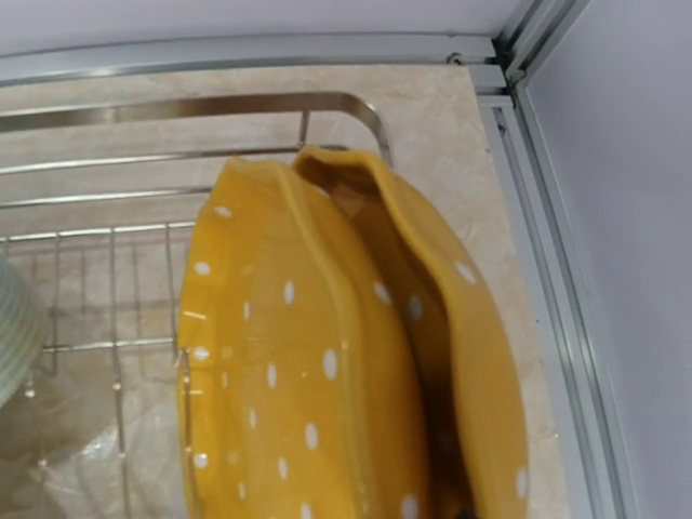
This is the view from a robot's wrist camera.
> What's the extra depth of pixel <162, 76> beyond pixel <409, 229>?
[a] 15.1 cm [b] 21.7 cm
[b]
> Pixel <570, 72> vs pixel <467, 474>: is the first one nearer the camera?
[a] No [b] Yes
[a]
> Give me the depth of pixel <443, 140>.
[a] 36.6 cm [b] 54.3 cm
[a]
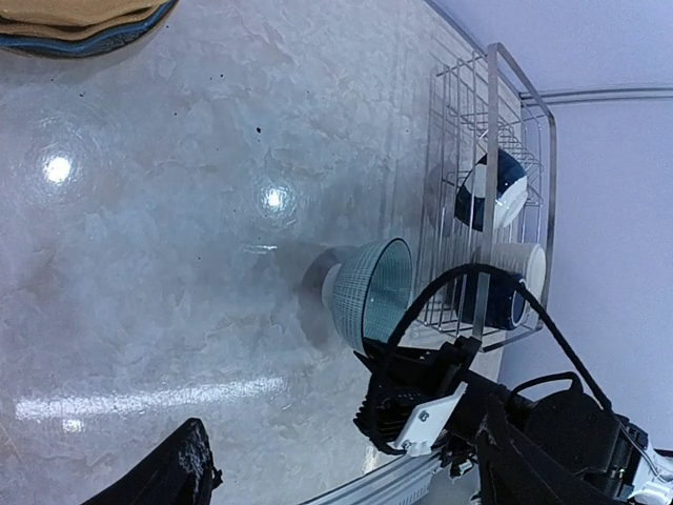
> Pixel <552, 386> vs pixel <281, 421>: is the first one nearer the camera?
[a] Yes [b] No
[b]
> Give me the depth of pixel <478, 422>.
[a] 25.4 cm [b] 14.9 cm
[a]
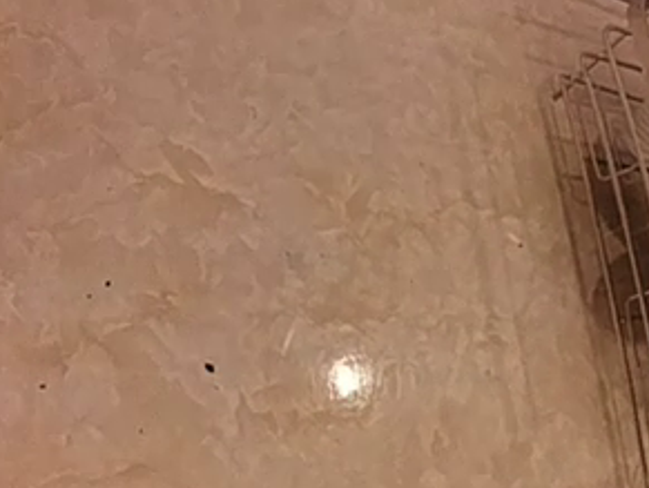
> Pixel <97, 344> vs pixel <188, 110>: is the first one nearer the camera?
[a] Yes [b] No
[a]
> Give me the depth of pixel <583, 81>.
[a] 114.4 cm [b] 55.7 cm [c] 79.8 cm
[b]
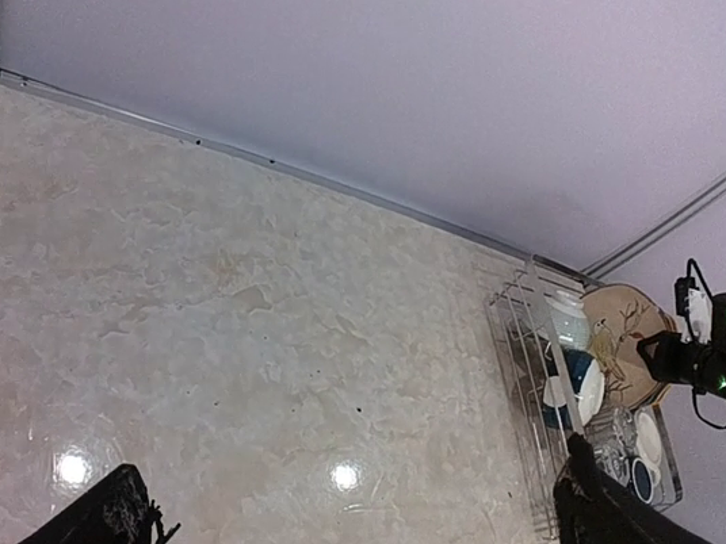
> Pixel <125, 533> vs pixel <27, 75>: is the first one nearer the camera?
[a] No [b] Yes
[b]
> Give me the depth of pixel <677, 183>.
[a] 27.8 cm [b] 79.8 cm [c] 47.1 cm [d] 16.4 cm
[b]
